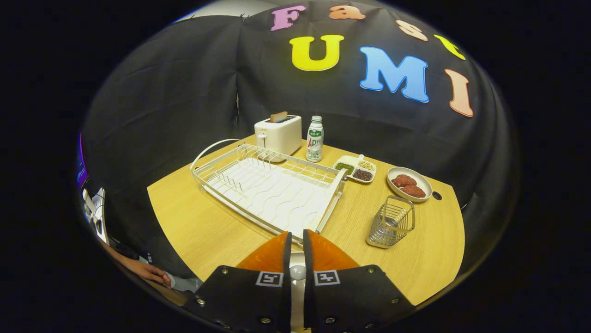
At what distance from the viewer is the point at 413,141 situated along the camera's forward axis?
57.0 cm

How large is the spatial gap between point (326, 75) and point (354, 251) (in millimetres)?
810

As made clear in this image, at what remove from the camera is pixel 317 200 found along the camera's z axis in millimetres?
389

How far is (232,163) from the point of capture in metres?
0.538

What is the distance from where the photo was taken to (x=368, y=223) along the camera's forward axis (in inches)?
13.09

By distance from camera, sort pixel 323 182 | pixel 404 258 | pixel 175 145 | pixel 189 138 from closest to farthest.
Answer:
1. pixel 404 258
2. pixel 323 182
3. pixel 175 145
4. pixel 189 138

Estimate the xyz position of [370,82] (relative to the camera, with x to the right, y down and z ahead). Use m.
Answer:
(0.325, -0.477, 0.525)

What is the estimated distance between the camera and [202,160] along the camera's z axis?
0.586 metres

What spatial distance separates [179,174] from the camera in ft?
1.656

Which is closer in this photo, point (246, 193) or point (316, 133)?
point (246, 193)

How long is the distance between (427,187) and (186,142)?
122.8 cm

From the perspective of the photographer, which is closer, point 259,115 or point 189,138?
point 189,138

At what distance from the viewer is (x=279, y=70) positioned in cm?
66.7

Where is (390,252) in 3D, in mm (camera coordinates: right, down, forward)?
(203, 205, 246)

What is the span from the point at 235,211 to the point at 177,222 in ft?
0.608

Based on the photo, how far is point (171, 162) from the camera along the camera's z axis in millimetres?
653

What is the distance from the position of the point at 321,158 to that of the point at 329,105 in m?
0.336

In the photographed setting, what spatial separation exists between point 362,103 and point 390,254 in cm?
68.9

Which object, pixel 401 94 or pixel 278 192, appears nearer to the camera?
pixel 278 192

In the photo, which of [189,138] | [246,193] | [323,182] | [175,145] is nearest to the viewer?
[246,193]

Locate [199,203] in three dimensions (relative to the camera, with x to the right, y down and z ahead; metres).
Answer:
(-0.297, 0.104, 0.370)

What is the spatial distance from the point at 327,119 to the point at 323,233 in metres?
0.631

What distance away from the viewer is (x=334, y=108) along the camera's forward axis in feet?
2.222
